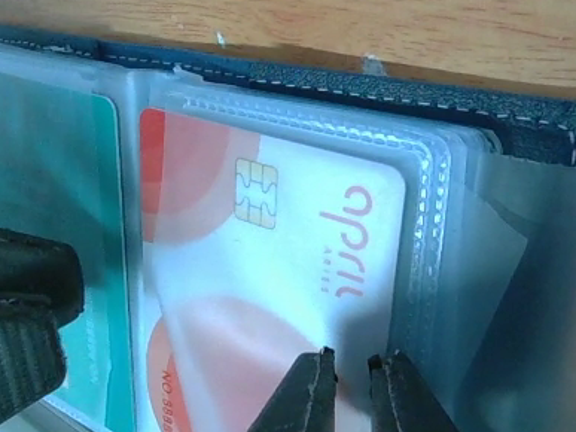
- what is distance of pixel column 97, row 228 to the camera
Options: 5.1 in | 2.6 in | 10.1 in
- 5.1 in
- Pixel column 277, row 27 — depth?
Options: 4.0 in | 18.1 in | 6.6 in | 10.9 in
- 4.0 in
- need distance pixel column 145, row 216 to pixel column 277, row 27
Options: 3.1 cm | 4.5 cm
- 4.5 cm
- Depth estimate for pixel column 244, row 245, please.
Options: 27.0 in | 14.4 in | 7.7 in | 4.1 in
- 4.1 in
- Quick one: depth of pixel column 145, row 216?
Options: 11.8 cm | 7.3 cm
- 11.8 cm
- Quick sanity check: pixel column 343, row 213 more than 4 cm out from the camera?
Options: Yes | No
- Yes
